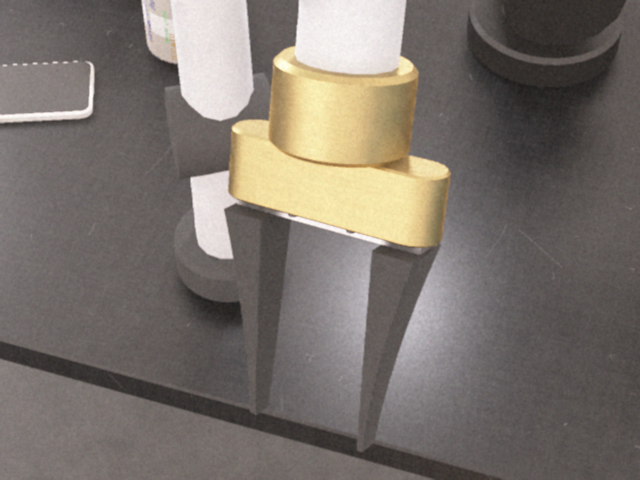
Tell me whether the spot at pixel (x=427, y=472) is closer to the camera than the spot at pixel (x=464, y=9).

Yes

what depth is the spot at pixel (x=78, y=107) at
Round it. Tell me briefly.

4 feet or so.

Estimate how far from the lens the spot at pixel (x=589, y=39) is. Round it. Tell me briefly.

4 feet, roughly.

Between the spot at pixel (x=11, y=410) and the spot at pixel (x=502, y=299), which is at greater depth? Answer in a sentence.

The spot at pixel (x=11, y=410) lies farther out.

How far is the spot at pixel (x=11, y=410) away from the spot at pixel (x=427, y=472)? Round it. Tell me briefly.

Best guess: 3 feet.

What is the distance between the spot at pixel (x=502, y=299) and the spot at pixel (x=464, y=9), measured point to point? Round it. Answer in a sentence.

That's roughly 1 foot.

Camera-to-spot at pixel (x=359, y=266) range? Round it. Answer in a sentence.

I'd say 4 feet.

